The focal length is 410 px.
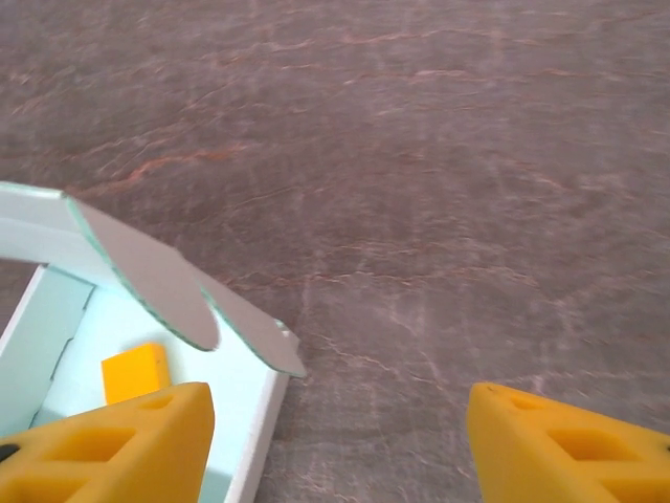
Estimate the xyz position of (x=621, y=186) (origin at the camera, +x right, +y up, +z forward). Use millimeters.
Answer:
(171, 38, 245)

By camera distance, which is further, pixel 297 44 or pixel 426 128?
pixel 297 44

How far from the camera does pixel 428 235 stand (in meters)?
0.252

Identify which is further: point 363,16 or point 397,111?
point 363,16

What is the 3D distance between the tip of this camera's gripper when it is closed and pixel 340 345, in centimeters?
14.5

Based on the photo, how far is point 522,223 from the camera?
24.6 cm

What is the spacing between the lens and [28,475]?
58 millimetres

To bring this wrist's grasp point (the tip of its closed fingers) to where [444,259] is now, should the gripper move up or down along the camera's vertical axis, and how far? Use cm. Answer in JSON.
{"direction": "up", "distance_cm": 2.8}

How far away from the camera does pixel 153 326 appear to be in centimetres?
25.7

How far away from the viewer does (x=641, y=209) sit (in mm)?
239

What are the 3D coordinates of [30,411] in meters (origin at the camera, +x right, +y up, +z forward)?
(-0.185, -0.098, 0.244)

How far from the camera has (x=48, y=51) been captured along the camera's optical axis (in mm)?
361

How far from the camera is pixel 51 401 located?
0.816 ft

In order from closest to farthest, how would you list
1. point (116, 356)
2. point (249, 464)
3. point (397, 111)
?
point (249, 464), point (116, 356), point (397, 111)

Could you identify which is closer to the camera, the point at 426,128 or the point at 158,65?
the point at 426,128

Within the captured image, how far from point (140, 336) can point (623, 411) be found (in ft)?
0.901

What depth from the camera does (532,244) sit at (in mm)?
241

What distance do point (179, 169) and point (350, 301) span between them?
16.0cm

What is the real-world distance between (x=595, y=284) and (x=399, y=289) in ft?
0.359

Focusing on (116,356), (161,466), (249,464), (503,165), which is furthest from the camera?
(503,165)

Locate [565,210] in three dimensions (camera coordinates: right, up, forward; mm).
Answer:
(137, 23, 245)

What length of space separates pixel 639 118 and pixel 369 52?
0.188 m

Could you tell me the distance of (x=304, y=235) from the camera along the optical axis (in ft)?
0.867

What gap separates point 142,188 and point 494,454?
0.289 metres

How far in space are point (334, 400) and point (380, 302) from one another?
0.061 m

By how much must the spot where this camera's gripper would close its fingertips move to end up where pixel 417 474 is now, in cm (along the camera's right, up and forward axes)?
(4.0, -8.1, 11.6)

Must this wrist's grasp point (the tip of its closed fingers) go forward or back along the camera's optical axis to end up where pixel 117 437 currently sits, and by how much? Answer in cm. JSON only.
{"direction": "back", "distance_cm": 2.3}
